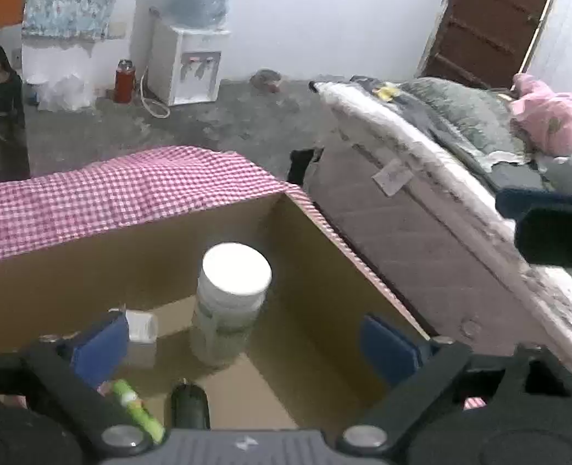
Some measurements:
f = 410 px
distance camera to point (351, 155) ... 80.9 cm
the white-lidded jar near (231, 302) distance from viewpoint ... 29.2 cm
Euclidean point (363, 298)–point (216, 214) ... 14.3 cm
the cardboard box near (312, 286) depth (from camera) ... 38.6 cm
